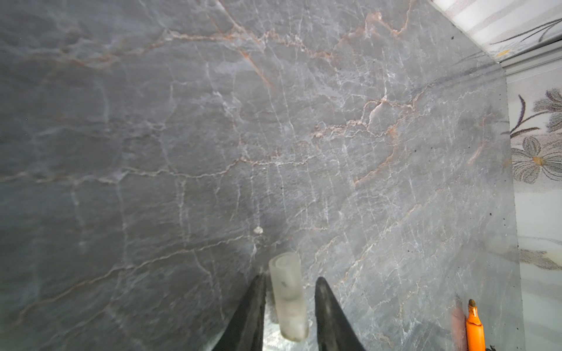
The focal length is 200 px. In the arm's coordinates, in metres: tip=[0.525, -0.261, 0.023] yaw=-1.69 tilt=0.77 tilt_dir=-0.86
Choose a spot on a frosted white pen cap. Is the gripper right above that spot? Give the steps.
Frosted white pen cap: pixel (289, 297)
Spot straight below the gripper: (284, 286)
Offset right in the picture ~ 0.003 m
Offset up in the picture ~ -0.005 m
Picture right, in the arm's axes = (cos(yaw), sin(yaw)) = (cos(-1.69), sin(-1.69)) = (-0.119, -0.993)
Picture up, in the arm's axes = (-sin(yaw), cos(yaw)) = (0.993, -0.119)
Move = offset right * picture right + offset up * picture up = 0.003 * (-0.119, -0.993) + (-0.005) * (0.993, -0.119) = (-0.005, -0.002) m
New position = tip + move = (0.525, -0.261) + (-0.005, -0.002) = (0.520, -0.263) m
Distance to move = sqrt((-0.005)**2 + (-0.002)**2) = 0.005 m
Lined up (within 0.02 m)? 0.005 < 0.02, so yes
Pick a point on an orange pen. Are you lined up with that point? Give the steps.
Orange pen: pixel (474, 328)
Spot straight below the gripper: (284, 286)
Offset right in the picture ~ 0.266 m
Offset up in the picture ~ -0.112 m
Picture right, in the arm's axes = (cos(yaw), sin(yaw)) = (cos(-1.69), sin(-1.69)) = (-0.119, -0.993)
Picture up, in the arm's axes = (-sin(yaw), cos(yaw)) = (0.993, -0.119)
Move = offset right * picture right + offset up * picture up = 0.266 * (-0.119, -0.993) + (-0.112) * (0.993, -0.119) = (-0.143, -0.251) m
New position = tip + move = (0.525, -0.261) + (-0.143, -0.251) = (0.382, -0.512) m
Distance to move = sqrt((-0.143)**2 + (-0.251)**2) = 0.289 m
Lined up (within 0.02 m)? 0.289 >= 0.02, so no
